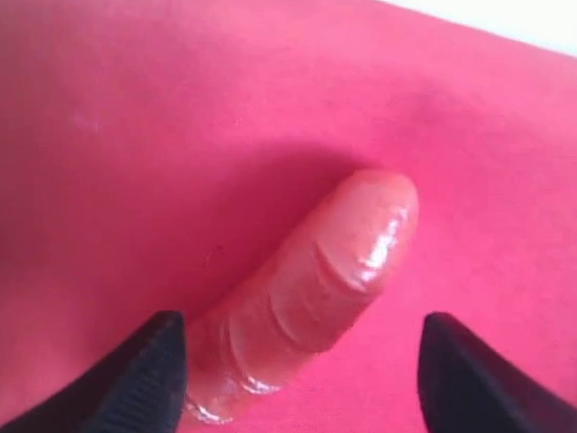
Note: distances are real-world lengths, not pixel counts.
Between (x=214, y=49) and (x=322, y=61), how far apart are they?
0.03 m

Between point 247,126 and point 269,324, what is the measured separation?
49mm

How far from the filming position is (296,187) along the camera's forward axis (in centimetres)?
13.4

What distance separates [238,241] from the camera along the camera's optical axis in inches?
5.47

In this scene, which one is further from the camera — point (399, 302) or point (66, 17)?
point (399, 302)

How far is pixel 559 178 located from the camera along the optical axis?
0.13 meters

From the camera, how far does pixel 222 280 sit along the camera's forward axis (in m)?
0.14

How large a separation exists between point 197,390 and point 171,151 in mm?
59

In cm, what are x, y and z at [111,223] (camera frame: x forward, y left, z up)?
(13.8, 4.6, -0.2)

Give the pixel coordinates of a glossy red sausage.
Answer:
(324,279)

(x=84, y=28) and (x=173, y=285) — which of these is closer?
(x=84, y=28)

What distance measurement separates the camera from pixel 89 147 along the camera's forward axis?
0.13 meters

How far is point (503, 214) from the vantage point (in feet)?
0.44

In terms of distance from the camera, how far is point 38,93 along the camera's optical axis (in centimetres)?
12.8

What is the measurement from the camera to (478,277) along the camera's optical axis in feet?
0.46

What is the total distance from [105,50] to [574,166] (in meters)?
0.12

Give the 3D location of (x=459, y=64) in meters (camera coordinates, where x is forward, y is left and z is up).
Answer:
(0.123, -0.041, 0.036)

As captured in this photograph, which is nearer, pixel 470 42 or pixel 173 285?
pixel 470 42
